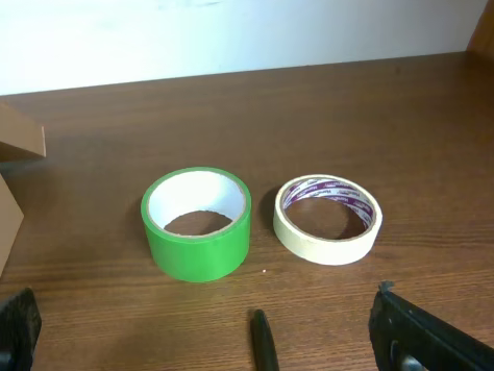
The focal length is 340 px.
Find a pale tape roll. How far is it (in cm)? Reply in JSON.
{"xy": [325, 251], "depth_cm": 27.3}
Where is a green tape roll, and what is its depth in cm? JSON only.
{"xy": [198, 257], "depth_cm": 25.6}
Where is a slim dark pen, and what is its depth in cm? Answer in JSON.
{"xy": [261, 329], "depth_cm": 23.9}
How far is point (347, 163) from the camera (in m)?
0.39
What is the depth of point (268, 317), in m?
0.25
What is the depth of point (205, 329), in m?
0.25
